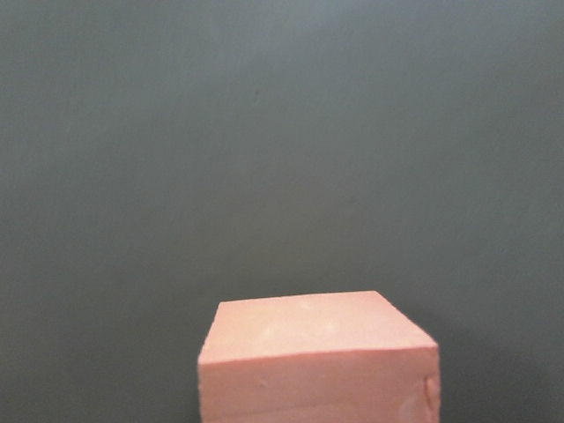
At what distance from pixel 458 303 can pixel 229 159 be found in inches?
4.91

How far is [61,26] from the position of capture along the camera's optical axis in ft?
0.580

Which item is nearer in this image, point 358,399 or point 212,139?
point 358,399

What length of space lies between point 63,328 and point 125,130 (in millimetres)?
89

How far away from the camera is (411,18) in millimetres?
191

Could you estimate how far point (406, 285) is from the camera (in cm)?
18.9

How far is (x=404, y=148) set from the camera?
190 millimetres

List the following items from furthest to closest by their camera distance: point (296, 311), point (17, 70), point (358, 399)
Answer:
point (17, 70), point (296, 311), point (358, 399)

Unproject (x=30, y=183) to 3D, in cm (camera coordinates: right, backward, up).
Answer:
(-10.8, -17.5, 1.3)

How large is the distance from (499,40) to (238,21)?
0.124 meters

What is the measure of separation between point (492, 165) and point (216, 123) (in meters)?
0.130

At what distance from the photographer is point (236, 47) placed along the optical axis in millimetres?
184

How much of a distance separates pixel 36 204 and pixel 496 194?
20.7 centimetres

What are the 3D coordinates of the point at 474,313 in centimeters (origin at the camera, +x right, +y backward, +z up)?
(9.0, -19.1, -4.6)

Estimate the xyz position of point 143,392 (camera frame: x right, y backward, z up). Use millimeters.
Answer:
(-60, -177, -77)

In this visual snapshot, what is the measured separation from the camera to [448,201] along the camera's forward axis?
19.1cm

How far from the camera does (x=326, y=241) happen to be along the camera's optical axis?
0.186 meters

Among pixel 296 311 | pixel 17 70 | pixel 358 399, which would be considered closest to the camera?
pixel 358 399

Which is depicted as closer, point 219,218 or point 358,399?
point 358,399

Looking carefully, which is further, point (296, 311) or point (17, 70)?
point (17, 70)

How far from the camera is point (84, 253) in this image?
17.6cm

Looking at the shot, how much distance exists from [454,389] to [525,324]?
1.81 inches

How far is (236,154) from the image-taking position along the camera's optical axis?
0.183 m
